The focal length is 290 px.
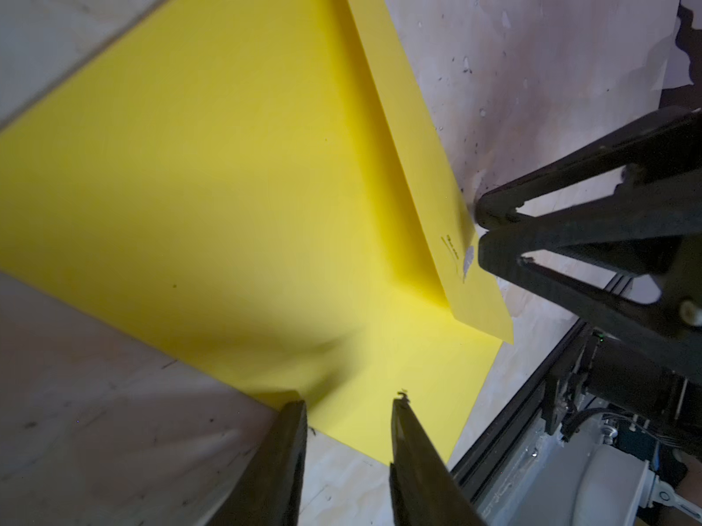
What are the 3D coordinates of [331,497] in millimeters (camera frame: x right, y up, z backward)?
(-8, -88, -121)

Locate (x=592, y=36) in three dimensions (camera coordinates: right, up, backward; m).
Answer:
(0.173, 0.153, -0.211)

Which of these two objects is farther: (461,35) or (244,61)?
(461,35)

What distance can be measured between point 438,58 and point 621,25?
0.873ft

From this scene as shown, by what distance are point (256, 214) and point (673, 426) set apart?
0.38m

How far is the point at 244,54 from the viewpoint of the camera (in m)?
0.07

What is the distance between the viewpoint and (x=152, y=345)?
67mm

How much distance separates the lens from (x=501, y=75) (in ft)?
0.46

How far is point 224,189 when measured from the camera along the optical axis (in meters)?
0.07

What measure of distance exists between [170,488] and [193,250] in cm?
5.9

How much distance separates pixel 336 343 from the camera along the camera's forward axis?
0.10 metres

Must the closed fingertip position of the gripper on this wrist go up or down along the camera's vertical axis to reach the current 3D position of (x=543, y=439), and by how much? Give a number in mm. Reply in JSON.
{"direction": "down", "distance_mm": 120}

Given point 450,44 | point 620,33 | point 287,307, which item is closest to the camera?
point 287,307

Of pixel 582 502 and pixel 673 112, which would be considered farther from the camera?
pixel 582 502

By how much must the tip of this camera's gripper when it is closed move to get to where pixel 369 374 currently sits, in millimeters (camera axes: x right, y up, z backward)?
(11, 5, -24)

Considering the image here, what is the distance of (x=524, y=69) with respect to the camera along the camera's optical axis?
155mm

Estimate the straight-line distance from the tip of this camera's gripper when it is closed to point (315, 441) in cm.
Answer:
2.0

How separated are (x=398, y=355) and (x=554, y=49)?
19.1 cm

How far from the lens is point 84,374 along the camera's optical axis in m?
0.06

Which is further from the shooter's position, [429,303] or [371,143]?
[429,303]

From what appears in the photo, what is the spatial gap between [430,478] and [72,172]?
0.09 m

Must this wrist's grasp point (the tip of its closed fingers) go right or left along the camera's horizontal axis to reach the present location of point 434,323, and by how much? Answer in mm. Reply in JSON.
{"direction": "right", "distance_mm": 43}

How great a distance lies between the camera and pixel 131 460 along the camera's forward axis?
69 mm

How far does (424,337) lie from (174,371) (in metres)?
0.10

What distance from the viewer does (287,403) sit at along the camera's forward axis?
0.303 feet

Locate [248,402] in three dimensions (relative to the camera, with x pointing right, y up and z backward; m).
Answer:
(-0.030, -0.038, -0.087)

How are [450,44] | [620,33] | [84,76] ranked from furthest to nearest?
1. [620,33]
2. [450,44]
3. [84,76]
